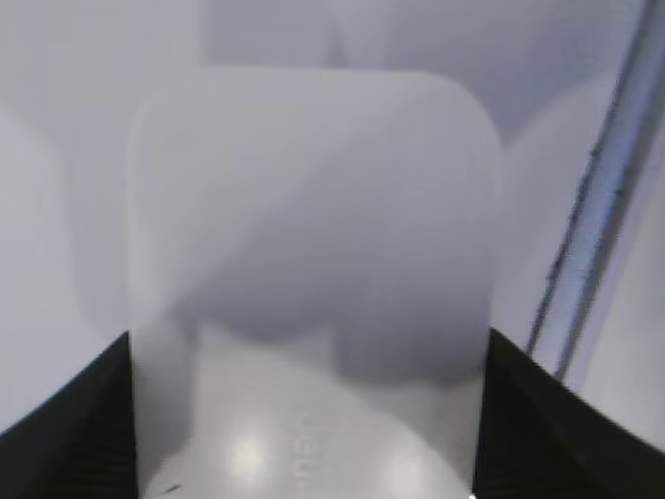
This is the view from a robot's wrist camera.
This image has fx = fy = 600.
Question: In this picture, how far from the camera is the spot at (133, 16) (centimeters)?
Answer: It's 15.9 centimeters away.

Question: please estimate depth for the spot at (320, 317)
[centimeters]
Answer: That's 10.4 centimeters.

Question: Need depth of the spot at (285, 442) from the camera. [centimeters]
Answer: The camera is 10.8 centimeters from the spot at (285, 442).

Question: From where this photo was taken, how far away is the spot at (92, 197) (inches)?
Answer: Depth: 6.7 inches.

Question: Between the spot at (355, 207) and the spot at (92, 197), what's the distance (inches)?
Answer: roughly 4.0 inches

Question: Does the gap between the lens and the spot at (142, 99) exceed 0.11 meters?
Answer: yes

